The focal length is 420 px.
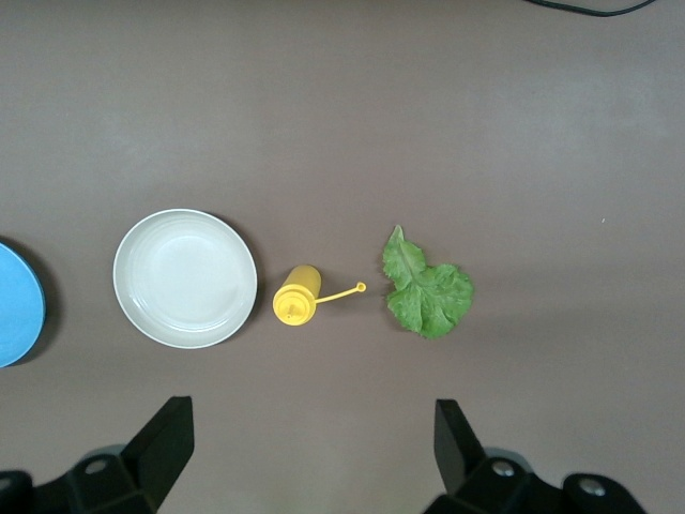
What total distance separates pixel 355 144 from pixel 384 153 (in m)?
0.04

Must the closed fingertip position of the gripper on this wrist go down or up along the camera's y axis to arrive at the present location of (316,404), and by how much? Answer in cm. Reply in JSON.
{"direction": "down", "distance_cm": 16.2}

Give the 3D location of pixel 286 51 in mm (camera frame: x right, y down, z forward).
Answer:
(-78, -275, 547)

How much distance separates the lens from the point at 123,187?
0.57m

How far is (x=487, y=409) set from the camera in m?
0.64

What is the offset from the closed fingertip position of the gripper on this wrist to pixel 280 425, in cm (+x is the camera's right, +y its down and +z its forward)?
(-8.8, 19.7, 47.2)

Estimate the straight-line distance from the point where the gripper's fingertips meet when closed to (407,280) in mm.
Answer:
433

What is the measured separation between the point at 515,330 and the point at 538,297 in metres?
0.06

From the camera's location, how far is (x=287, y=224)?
0.58m

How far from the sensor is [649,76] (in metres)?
0.56

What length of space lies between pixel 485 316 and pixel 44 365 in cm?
66.1

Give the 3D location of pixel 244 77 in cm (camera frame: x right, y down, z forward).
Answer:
(-13.5, -24.2, 55.1)

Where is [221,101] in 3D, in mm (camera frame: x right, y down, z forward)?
(-167, -212, 556)

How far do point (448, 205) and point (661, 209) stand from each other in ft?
1.02

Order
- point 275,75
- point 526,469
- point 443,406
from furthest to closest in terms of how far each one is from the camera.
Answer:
point 275,75 → point 443,406 → point 526,469

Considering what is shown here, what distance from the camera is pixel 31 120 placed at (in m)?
0.56

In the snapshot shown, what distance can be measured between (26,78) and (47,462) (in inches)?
22.21

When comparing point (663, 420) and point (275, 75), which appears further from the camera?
point (663, 420)

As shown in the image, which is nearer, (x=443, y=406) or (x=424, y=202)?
(x=443, y=406)

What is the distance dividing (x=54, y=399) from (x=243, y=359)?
0.30m

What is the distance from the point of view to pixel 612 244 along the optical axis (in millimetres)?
598

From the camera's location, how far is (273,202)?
58.0 cm

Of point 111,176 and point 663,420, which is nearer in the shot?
point 111,176

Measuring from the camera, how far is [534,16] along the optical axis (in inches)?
21.49

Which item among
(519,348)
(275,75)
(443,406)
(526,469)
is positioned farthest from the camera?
(519,348)

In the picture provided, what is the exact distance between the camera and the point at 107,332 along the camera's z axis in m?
0.61

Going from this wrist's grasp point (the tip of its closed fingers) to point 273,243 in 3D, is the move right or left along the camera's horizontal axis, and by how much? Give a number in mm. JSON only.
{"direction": "left", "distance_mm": 91}
